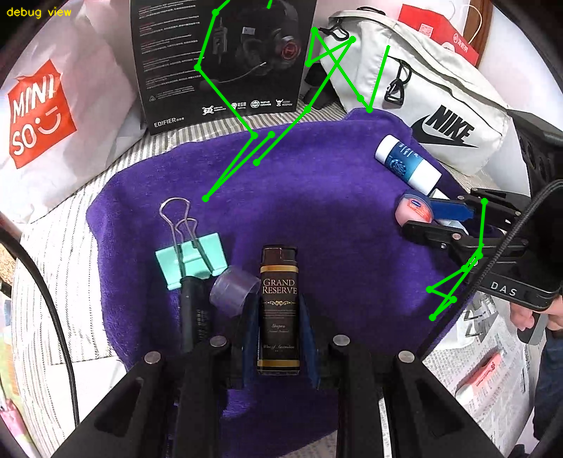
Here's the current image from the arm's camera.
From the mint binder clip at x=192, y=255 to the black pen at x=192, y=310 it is three centimetres.
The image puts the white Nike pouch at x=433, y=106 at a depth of nineteen centimetres.
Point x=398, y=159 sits nineteen centimetres from the camera.
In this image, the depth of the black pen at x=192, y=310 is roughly ten centimetres.
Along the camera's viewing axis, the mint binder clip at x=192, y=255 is twelve centimetres out.
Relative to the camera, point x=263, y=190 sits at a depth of eighteen centimetres.
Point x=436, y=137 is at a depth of twenty-three centimetres.
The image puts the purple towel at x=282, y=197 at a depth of seventeen centimetres.
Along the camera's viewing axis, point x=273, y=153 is eighteen centimetres out.
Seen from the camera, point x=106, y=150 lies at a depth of seventeen centimetres.
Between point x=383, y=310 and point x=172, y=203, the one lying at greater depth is point x=172, y=203.
